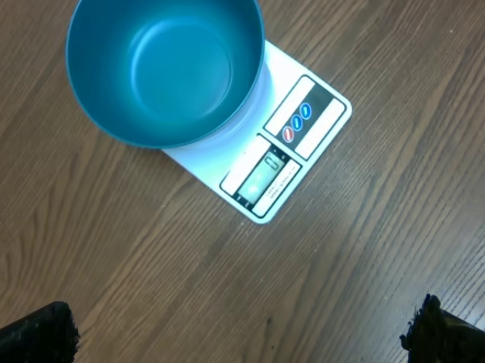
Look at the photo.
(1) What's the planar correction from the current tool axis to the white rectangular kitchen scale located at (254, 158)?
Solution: It's 5 mm to the right and 51 mm down.
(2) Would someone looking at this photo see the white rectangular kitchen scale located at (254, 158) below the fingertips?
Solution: No.
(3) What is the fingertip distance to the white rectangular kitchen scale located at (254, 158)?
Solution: It's 272 mm.
